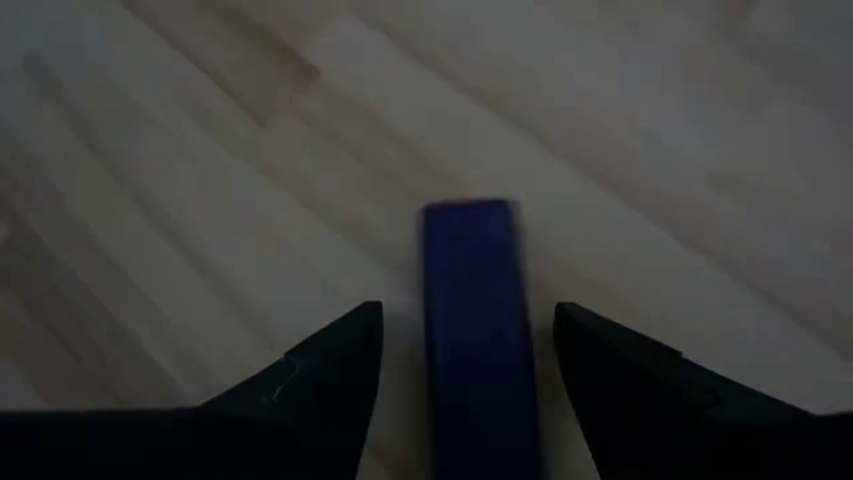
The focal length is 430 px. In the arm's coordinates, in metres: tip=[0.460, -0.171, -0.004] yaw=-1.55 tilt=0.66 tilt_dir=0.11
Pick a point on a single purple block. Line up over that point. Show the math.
Single purple block: at (476, 320)
Going straight down, the gripper lands at: (472, 316)
Gap right in the image: about 0.001 m
Gap up in the image: about -0.002 m
Image right, in the arm's axes = (cos(yaw), sin(yaw)) = (cos(-1.55), sin(-1.55)) = (0.021, -1.000)
Image up, in the arm's axes = (-sin(yaw), cos(yaw)) = (1.000, 0.021)
Move = gap right * image right + gap up * image up = 0.001 * (0.021, -1.000) + (-0.002) * (1.000, 0.021) = (-0.002, -0.001) m
Goal = tip + move = (0.460, -0.171) + (-0.002, -0.001) = (0.458, -0.172) m
Distance to move = sqrt((-0.002)^2 + (-0.001)^2) = 0.002 m
Lined up before the move (within 0.02 m)? 0.002 < 0.02, so yes
